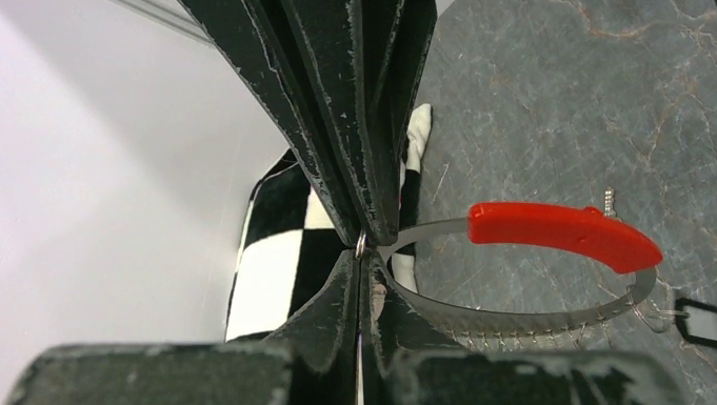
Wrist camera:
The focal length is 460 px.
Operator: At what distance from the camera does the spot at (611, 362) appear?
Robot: 1.3 inches
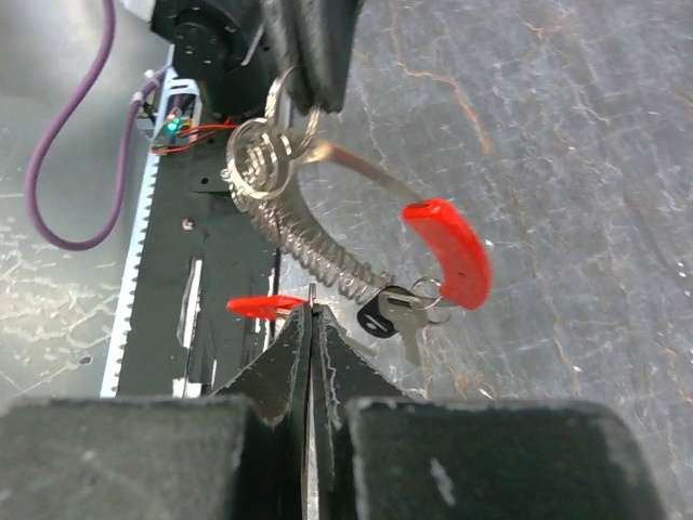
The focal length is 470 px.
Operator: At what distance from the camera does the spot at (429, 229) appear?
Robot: 5.4 inches
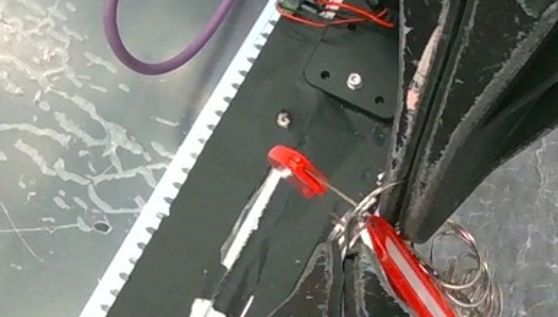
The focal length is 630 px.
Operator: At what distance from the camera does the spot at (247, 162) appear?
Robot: 16.0 inches
